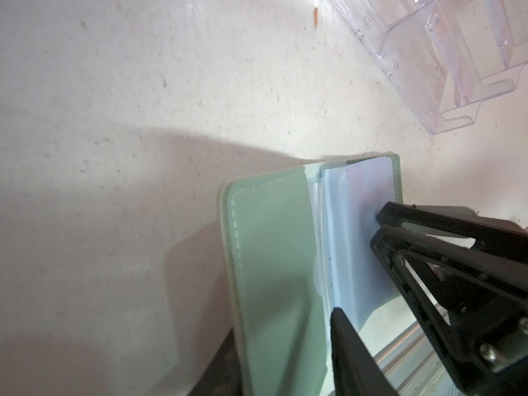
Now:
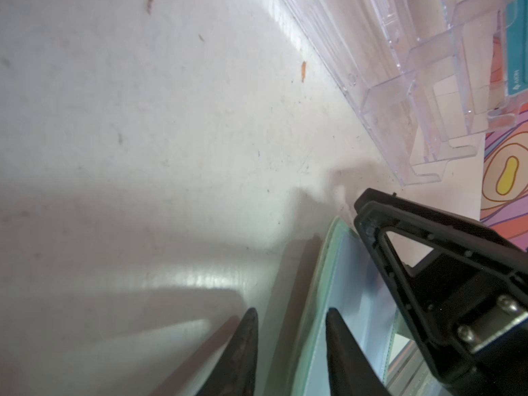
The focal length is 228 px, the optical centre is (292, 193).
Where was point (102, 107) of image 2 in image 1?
[149, 57]
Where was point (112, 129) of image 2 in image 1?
[157, 75]
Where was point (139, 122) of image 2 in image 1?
[177, 69]
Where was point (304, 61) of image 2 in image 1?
[315, 7]
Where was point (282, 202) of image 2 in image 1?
[302, 143]
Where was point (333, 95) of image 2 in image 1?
[348, 40]
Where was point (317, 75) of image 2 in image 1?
[330, 20]
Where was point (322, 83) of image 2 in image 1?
[335, 28]
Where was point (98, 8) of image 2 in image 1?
out of view
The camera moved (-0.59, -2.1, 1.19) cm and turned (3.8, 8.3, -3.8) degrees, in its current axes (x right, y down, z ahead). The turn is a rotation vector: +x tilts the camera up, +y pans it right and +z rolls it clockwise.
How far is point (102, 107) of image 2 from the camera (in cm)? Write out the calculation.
Same point in image 1: (149, 57)
Lens distortion: small, but non-square pixels can throw off triangulation
Estimated depth ≈ 6.4 cm
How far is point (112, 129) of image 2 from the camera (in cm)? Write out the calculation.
Same point in image 1: (157, 75)
Lens distortion: small, but non-square pixels can throw off triangulation
Estimated depth ≈ 6.6 cm
